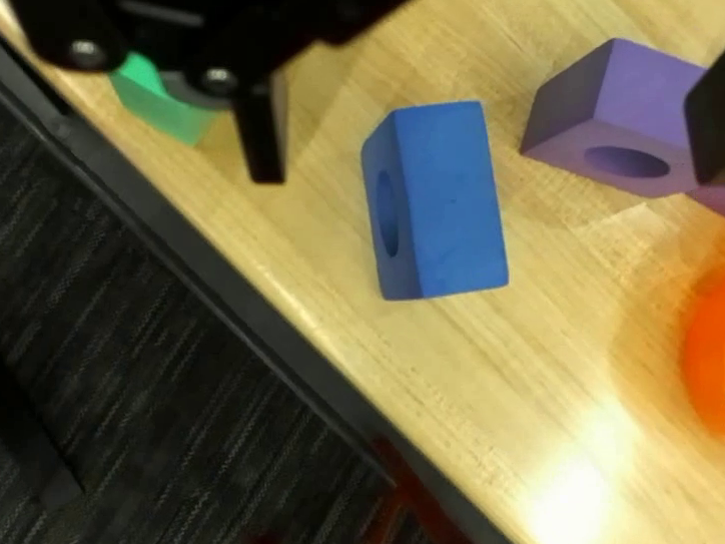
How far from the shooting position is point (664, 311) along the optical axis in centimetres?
35.5

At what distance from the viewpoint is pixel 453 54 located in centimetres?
34.0

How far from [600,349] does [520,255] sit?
5.8 centimetres

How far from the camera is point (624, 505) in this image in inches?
14.05

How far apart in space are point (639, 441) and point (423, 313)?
4.70 inches

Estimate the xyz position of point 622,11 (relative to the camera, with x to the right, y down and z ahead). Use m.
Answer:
(0.122, -0.123, 0.348)

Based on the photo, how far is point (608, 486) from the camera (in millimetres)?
356

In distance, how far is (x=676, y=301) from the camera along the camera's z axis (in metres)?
0.356

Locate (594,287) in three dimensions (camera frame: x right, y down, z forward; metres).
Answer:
(0.109, 0.007, 0.351)

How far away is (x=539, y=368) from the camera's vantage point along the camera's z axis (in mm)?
350

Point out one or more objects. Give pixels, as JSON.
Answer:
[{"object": "blue block", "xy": [453, 197]}, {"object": "purple block", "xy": [613, 113]}, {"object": "green block", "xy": [166, 107]}]

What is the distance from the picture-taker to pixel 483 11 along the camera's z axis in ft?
1.119

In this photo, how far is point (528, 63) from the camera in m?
0.345

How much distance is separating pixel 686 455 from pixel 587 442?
48mm
